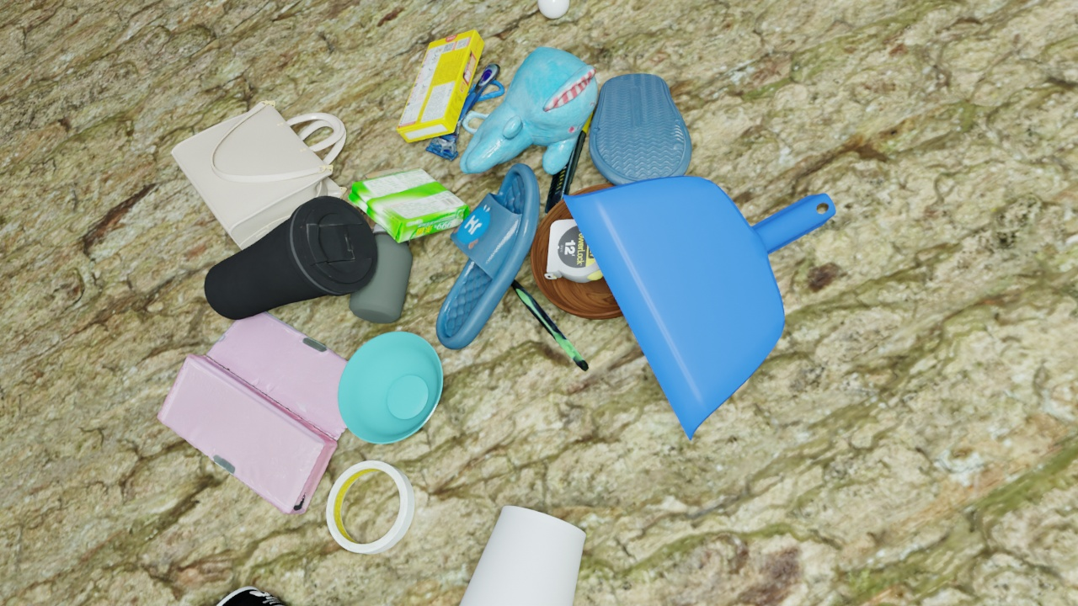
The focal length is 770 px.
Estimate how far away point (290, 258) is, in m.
0.811
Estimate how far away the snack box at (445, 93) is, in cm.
96.1
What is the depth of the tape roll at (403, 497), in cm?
80.5
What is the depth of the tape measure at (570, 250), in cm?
76.3
